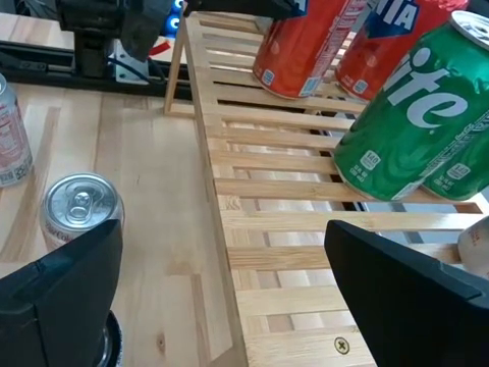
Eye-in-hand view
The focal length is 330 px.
Where does the green can near (458, 81) lie vertically with respect to the gripper's line of approach, according to the wrist camera?
A) up by 4cm
B) down by 4cm
A) up by 4cm
Where does the red can near (401, 19) lie vertically with respect to the gripper's line of approach, according to the wrist camera?
A) down by 9cm
B) up by 9cm
B) up by 9cm
How far away along the pointing direction is the green can near (458, 81) from the gripper fingertips?
A) 3cm
B) 9cm
C) 15cm
D) 5cm
B) 9cm
Should the end effector go left or right so it's aligned with the green can near (458, 81)?
A) left
B) right
B) right
gap between jaw tips and the silver can near (83, 202)?
A) 54cm
B) 10cm
C) 31cm
D) 17cm
D) 17cm
What's the approach distance from the fingertips to the red can near (401, 19)?
A) 21cm
B) 39cm
C) 70cm
A) 21cm
